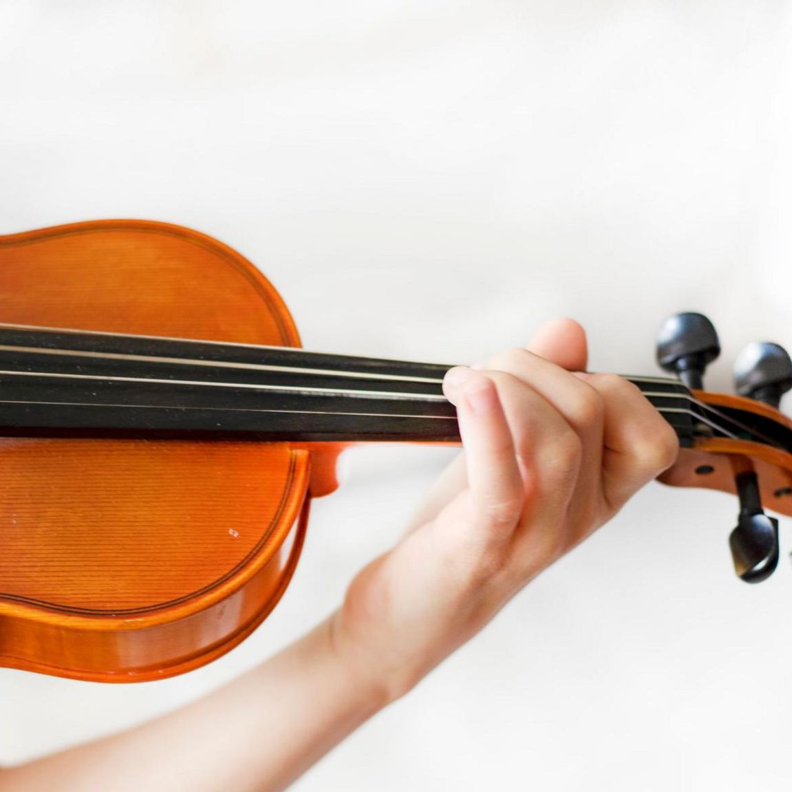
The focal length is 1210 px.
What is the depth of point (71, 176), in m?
0.46
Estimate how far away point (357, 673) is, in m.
0.37
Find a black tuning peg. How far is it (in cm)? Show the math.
Position in the image: (754, 534)
Edge pixels: (748, 471), (758, 582)
Size in pixels = √((758 - 748)² + (582 - 471)²) = 111 px
Real size ≈ 3.3 cm
Depth = focal length · real size / size in pixels = 1210 · 3.3 / 111 = 36.0 cm
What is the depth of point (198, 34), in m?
0.46
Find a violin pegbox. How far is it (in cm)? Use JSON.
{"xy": [785, 457], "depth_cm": 36.7}
